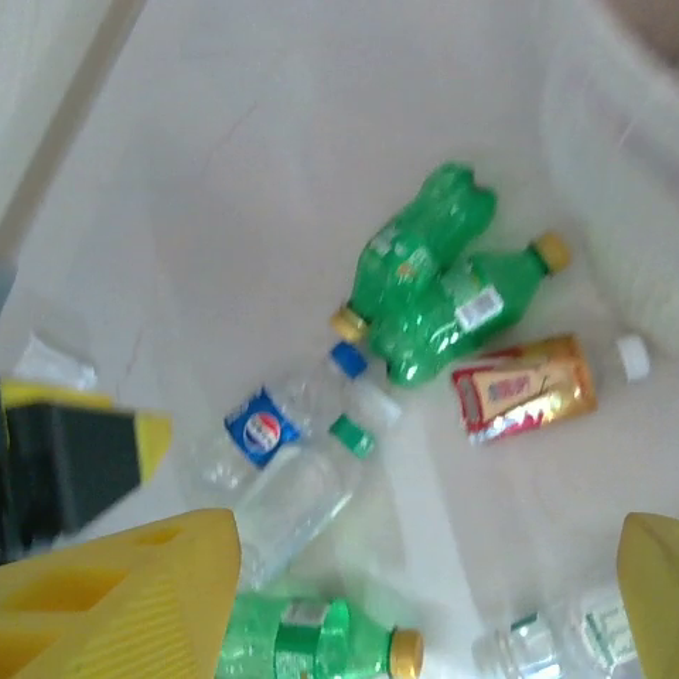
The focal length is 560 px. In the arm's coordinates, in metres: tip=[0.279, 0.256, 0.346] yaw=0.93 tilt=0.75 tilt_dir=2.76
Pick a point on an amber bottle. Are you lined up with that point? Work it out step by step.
Amber bottle: pixel (525, 385)
Going straight down, the gripper lands at: (533, 496)
Offset right in the picture ≈ 0.000 m
Offset up in the picture ≈ 0.072 m
Picture right, in the arm's axes = (cos(yaw), sin(yaw)) = (cos(0.93), sin(0.93)) = (0.598, 0.802)
Picture up, in the arm's axes = (-sin(yaw), cos(yaw)) = (-0.802, 0.598)
Move = offset right × picture right + offset up × picture up = 0.000 × (0.598, 0.802) + 0.072 × (-0.802, 0.598) = (-0.058, 0.043) m
Goal = tip + move = (0.279, 0.256) + (-0.058, 0.043) = (0.221, 0.299) m
Distance to move = √((-0.058)² + 0.043²) = 0.072 m
Lined up (within 0.02 m)? 0.072 ≥ 0.02, so no
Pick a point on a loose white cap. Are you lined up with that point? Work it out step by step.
Loose white cap: pixel (631, 357)
Going straight down, the gripper lands at: (533, 496)
Offset right in the picture ≈ 0.070 m
Offset up in the picture ≈ 0.091 m
Picture right, in the arm's axes = (cos(yaw), sin(yaw)) = (cos(0.93), sin(0.93)) = (0.598, 0.802)
Picture up, in the arm's axes = (-sin(yaw), cos(yaw)) = (-0.802, 0.598)
Move = offset right × picture right + offset up × picture up = 0.070 × (0.598, 0.802) + 0.091 × (-0.802, 0.598) = (-0.031, 0.111) m
Goal = tip + move = (0.279, 0.256) + (-0.031, 0.111) = (0.248, 0.367) m
Distance to move = √((-0.031)² + 0.111²) = 0.115 m
Lined up (within 0.02 m)? 0.115 ≥ 0.02, so no
